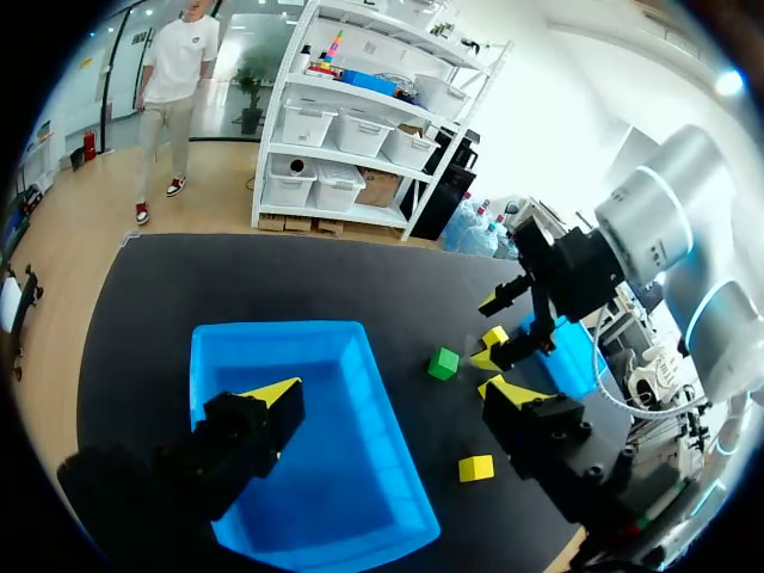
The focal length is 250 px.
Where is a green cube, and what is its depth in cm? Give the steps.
Position in the image: (444, 364)
Edge pixels: (438, 377), (450, 351)
Size in the image = √((450 − 438)² + (377 − 351)²) = 29 px
Actual size ≈ 3.9 cm
Depth = focal length × actual size / size in the image = 250 × 3.9 / 29 = 33.6 cm
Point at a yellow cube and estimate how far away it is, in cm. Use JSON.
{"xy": [475, 468], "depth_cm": 22.6}
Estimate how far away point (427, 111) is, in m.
1.161
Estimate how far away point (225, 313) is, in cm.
26.0
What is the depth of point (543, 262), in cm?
19.7
